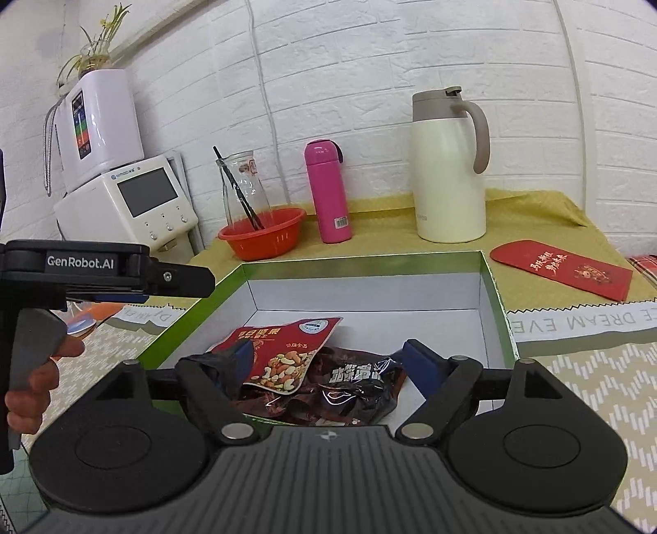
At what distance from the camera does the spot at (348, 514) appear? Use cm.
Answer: 3.5 centimetres
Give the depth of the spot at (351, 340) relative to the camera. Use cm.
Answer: 30.5 centimetres
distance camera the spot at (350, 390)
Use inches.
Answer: 8.3 inches
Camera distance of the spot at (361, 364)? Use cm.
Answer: 23.7 centimetres
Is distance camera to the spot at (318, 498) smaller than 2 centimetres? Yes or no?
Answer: no
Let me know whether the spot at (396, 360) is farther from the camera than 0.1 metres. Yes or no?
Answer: yes
